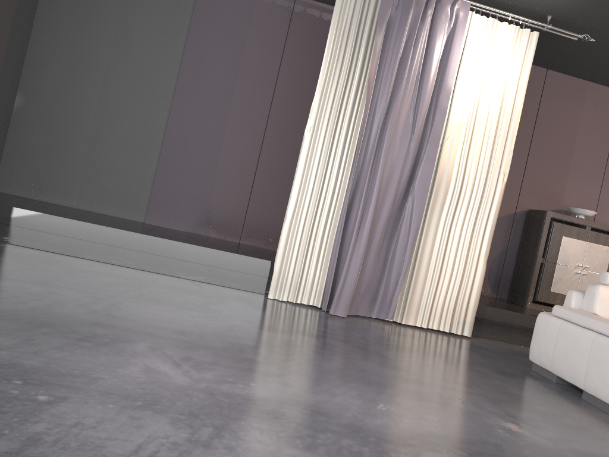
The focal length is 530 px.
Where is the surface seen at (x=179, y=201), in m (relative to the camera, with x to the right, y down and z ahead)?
(-1.29, -0.01, 5.47)

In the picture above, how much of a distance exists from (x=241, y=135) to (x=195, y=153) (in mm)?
517

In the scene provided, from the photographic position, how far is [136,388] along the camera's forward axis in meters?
2.01

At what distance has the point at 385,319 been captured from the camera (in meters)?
4.74

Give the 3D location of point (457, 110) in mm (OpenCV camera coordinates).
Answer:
(1363, -819, 4687)

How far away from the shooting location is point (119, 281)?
3.81m

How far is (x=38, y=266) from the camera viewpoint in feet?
12.2

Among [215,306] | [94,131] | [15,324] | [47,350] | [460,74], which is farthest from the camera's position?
[94,131]

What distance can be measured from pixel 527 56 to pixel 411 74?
1212 millimetres

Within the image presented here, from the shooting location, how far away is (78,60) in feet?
17.4

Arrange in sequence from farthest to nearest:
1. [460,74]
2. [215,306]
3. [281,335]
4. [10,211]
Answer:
[460,74] → [10,211] → [215,306] → [281,335]

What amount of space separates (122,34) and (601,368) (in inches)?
199

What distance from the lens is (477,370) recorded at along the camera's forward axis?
3.59 m

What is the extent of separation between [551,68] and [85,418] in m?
6.00

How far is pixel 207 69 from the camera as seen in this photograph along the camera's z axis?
548cm

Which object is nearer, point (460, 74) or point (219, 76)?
point (460, 74)

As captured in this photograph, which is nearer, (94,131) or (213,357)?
(213,357)

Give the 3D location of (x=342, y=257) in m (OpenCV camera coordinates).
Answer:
(0.32, 0.46, 4.43)

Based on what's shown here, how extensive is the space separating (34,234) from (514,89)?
4327 mm

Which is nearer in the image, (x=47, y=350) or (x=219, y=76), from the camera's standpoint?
(x=47, y=350)

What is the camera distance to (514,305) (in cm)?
565

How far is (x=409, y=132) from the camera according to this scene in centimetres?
446

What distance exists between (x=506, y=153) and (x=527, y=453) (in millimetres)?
3064
